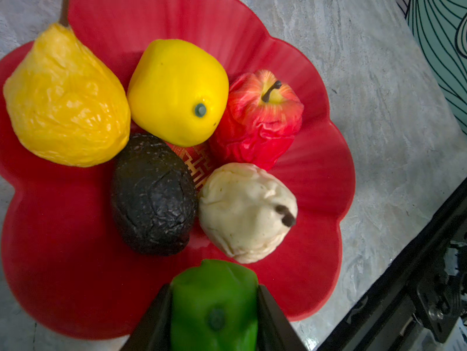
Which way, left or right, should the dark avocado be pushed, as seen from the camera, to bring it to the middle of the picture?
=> Right.
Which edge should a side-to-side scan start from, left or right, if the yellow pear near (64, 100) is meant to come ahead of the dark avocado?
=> Left.
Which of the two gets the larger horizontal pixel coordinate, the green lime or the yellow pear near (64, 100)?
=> The green lime.
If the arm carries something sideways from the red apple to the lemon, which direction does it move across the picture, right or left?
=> Left.
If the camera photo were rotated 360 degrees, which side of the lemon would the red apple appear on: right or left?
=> Right.
